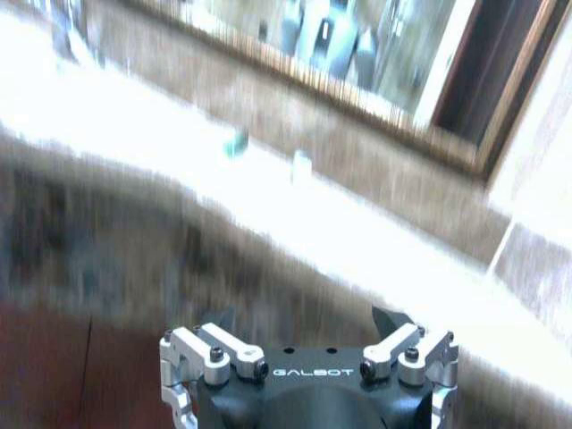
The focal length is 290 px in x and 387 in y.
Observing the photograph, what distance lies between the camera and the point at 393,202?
65.8 centimetres

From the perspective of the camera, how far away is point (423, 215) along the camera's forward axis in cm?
64.9

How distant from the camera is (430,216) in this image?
2.122ft

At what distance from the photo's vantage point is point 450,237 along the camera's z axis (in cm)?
64.5

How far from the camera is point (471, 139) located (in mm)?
618
